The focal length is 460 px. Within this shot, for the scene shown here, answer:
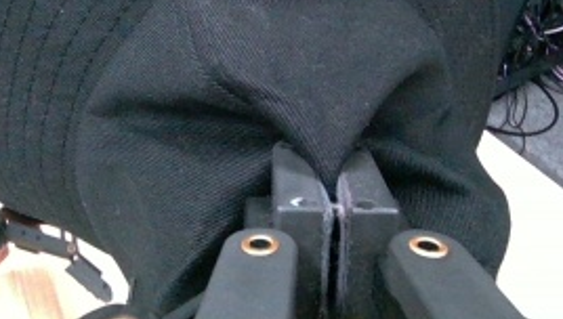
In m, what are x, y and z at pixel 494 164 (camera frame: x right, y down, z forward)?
(0.236, 0.005, 0.511)

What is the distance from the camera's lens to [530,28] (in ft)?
4.883

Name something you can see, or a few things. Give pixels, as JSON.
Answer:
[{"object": "hat", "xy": [246, 64]}]

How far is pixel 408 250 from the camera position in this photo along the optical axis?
0.234ft

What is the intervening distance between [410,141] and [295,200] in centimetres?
3.9

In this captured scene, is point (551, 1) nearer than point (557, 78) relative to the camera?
Yes

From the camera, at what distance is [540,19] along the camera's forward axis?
1533mm

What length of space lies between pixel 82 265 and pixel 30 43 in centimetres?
23.5

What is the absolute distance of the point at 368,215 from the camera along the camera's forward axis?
7.7cm

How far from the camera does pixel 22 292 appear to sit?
0.407 m

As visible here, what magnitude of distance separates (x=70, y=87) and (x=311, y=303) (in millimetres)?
88

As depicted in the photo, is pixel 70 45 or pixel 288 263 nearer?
pixel 288 263

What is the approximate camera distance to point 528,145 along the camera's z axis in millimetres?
1505

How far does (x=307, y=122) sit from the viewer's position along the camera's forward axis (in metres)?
0.088

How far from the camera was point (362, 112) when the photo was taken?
0.089 m

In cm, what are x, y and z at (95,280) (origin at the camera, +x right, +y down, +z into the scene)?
(-13.3, 8.6, 32.7)

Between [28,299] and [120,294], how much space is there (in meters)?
0.083

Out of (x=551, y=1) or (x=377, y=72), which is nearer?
(x=377, y=72)
